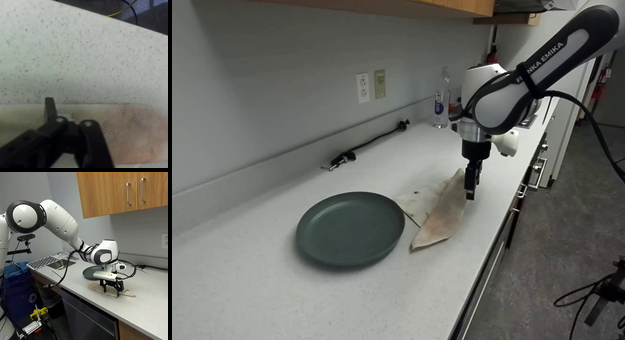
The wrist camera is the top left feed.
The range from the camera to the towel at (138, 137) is 175 millimeters.
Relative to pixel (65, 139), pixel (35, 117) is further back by 59 millimeters.
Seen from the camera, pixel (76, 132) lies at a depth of 106 millimeters.
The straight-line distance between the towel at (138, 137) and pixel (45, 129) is 105 millimeters.
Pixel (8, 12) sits 161 millimeters from the camera.
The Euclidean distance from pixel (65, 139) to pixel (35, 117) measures 68 millimeters.
